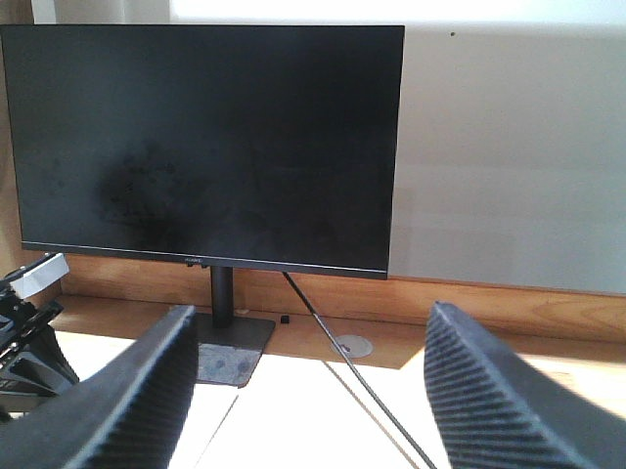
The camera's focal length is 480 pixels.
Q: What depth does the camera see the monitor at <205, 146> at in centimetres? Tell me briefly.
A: About 65.3 cm from the camera.
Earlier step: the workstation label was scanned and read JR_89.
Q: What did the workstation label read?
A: JR_89
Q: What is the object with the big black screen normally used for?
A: It is used for displaying images from a computer.
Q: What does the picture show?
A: A black monitor stands on a sunlit wooden desk against a pale wall, with a dark mechanical device at the left and blurry gripper fingers in the foreground.
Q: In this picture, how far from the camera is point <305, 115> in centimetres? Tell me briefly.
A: Looks like 62.7 cm.
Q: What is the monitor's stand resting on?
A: The monitor's stand is resting on the wooden desk.
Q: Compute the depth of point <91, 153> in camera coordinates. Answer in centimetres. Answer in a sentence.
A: It's about 67.8 cm away.
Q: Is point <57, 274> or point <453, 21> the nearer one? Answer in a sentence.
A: The closer one is point <57, 274>.
